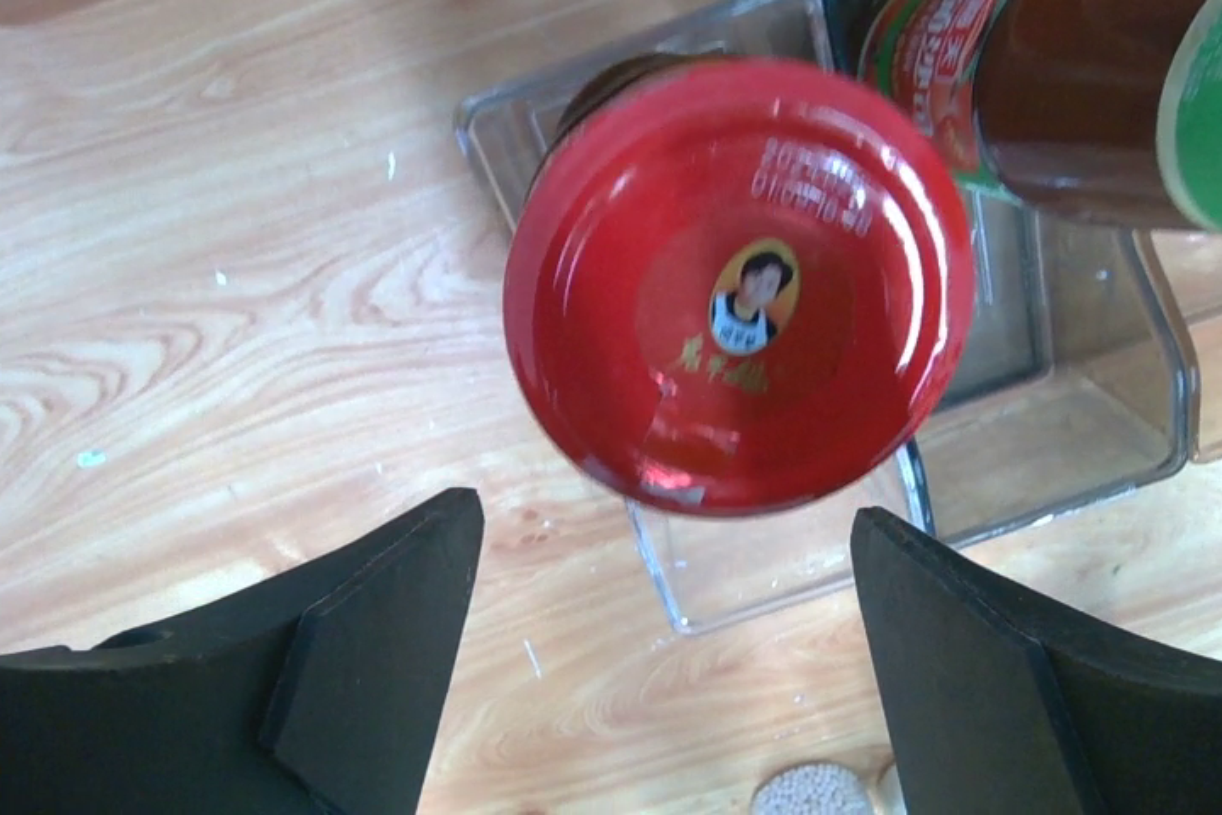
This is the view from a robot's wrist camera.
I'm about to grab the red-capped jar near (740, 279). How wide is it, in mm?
roughly 64 millimeters
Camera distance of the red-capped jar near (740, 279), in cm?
9.7 centimeters from the camera.
